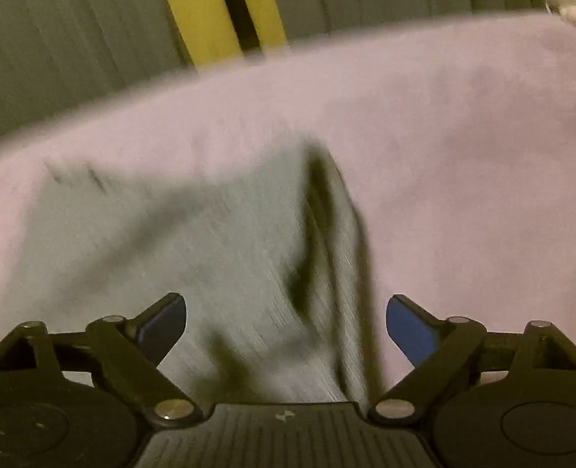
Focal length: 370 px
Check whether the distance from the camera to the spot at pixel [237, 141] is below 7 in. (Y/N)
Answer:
N
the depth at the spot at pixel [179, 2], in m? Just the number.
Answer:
1.022
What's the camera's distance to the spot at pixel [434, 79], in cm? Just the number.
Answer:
38.9
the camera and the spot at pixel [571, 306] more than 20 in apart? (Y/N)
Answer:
N
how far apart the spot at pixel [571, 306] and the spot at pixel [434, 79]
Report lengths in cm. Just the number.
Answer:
30.7
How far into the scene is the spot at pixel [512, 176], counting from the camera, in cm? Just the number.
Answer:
26.6
